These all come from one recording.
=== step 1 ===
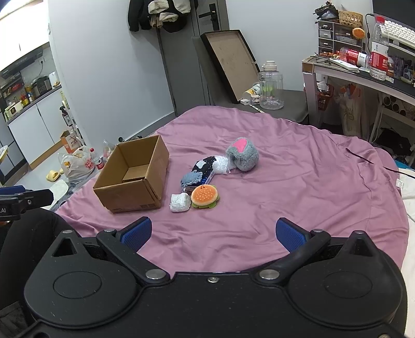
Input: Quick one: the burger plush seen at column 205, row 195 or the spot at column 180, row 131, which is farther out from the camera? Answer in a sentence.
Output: Between the spot at column 180, row 131 and the burger plush seen at column 205, row 195, the one lying at greater depth is the spot at column 180, row 131.
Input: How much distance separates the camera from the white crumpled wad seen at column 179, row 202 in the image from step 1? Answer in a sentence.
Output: From where the picture was taken, the white crumpled wad seen at column 179, row 202 in the image from step 1 is about 0.405m away.
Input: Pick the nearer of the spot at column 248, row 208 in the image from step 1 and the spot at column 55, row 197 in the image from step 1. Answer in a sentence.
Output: Comparing the spot at column 248, row 208 in the image from step 1 and the spot at column 55, row 197 in the image from step 1, the smaller distance from the camera belongs to the spot at column 248, row 208 in the image from step 1.
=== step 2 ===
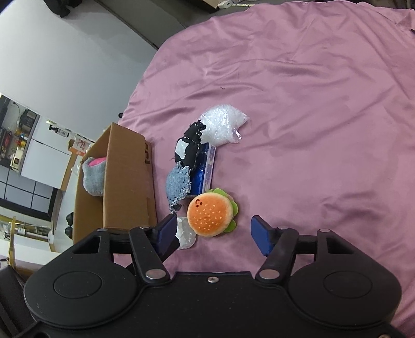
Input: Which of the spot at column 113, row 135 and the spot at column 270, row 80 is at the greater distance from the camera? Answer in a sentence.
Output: Of the two, the spot at column 113, row 135 and the spot at column 270, row 80, the farther is the spot at column 113, row 135.
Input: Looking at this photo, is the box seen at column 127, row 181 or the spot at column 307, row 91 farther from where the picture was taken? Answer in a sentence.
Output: Of the box seen at column 127, row 181 and the spot at column 307, row 91, the one with the larger depth is the box seen at column 127, row 181.
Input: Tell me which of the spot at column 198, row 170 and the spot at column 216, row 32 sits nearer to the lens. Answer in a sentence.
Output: In this photo, of the spot at column 198, row 170 and the spot at column 216, row 32, the one closer to the camera is the spot at column 198, row 170.
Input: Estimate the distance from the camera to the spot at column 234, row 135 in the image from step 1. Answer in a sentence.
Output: Along the camera's viewing axis, the spot at column 234, row 135 in the image from step 1 is 0.623m out.
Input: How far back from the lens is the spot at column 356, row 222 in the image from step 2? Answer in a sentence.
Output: From the lens, the spot at column 356, row 222 in the image from step 2 is about 0.138m away.
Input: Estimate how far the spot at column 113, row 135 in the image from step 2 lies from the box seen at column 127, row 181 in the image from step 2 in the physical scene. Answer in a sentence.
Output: In the real scene, the box seen at column 127, row 181 in the image from step 2 and the spot at column 113, row 135 in the image from step 2 are separated by 0.083m, point to point.
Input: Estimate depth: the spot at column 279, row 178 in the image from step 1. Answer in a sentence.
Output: The spot at column 279, row 178 in the image from step 1 has a depth from the camera of 0.446m.
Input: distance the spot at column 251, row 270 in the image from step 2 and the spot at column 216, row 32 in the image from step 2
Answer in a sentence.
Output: The 3D distance between the spot at column 251, row 270 in the image from step 2 and the spot at column 216, row 32 in the image from step 2 comes to 0.448m.
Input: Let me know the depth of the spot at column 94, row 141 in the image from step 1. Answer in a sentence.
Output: The spot at column 94, row 141 in the image from step 1 appears at a camera distance of 1.347m.
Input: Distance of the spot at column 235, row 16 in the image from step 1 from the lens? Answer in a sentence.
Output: Seen from the camera, the spot at column 235, row 16 in the image from step 1 lies at a depth of 0.921m.
